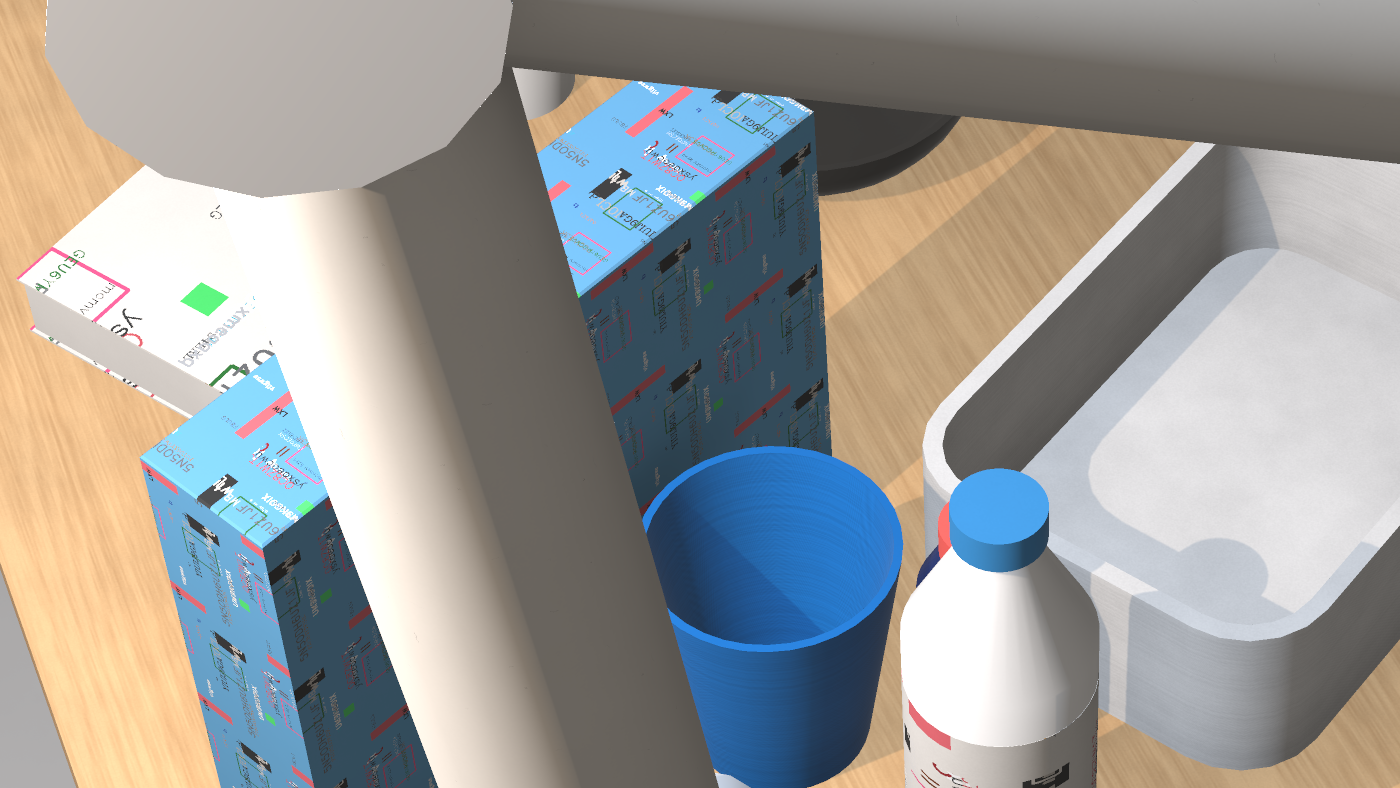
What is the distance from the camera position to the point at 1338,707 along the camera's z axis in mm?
1386

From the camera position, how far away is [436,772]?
99.2 centimetres

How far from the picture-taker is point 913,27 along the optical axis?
816 millimetres

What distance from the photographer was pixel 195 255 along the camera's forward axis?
5.020 ft

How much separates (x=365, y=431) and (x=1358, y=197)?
2.282 ft

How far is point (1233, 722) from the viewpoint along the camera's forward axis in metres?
1.356

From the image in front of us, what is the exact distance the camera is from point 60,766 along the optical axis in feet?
8.014

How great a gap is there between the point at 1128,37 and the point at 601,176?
0.502 meters

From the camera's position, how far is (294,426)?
4.104 feet

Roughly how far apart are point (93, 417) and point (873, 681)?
34.0cm

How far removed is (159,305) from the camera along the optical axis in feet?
4.965

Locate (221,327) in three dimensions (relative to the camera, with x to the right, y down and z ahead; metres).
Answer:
(-0.179, -0.025, 1.504)

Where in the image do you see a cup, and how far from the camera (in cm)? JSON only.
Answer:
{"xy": [778, 583], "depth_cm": 139.7}

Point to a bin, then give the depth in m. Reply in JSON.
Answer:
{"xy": [1215, 445], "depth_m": 1.470}

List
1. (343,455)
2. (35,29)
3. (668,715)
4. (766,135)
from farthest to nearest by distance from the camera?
(35,29) > (766,135) > (668,715) > (343,455)

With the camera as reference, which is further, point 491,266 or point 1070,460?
point 1070,460

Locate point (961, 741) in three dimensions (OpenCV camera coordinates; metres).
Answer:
(0.081, 0.108, 1.246)

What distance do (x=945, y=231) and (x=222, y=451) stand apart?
1.320ft
